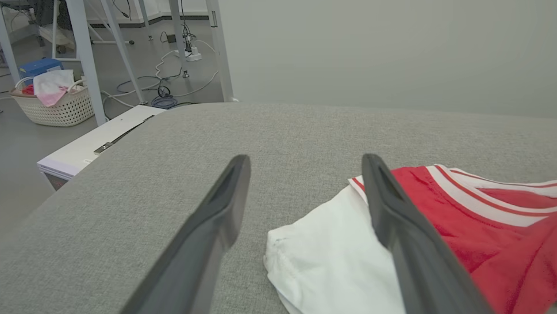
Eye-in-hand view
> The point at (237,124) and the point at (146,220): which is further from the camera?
The point at (237,124).
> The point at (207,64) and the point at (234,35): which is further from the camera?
The point at (207,64).
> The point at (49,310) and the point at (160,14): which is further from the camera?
The point at (160,14).
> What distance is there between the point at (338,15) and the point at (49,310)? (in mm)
607 millimetres.
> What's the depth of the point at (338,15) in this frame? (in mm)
559 millimetres.
